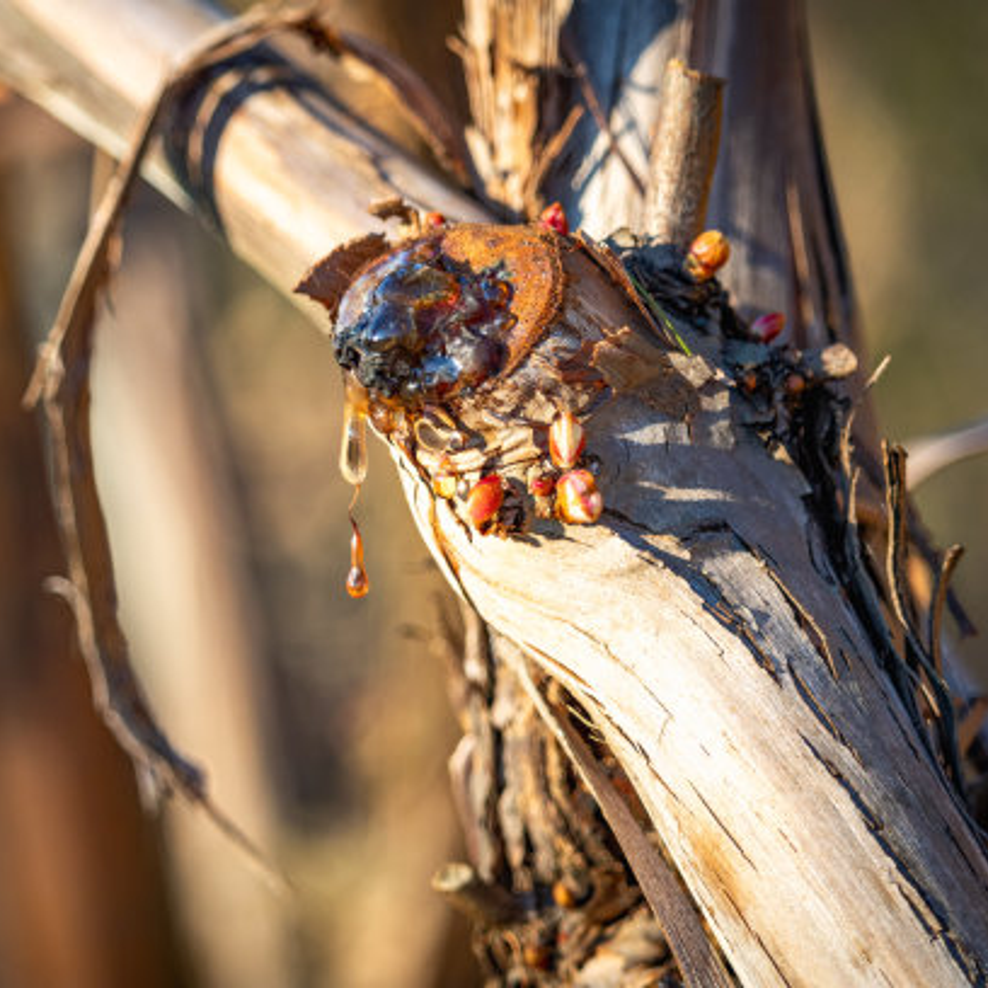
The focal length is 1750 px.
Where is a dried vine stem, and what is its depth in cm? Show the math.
Position in the image: (684, 153)
Edge pixels: (671, 243), (696, 71)
Size in pixels = √((696 − 671)² + (243 − 71)²) = 174 px
Actual size ≈ 2.0 cm
Depth = focal length × actual size ÷ size in pixels = 1750 × 2.0 ÷ 174 = 20.1 cm
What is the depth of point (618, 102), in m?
0.23
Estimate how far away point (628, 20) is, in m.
0.23
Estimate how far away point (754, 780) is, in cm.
17.2
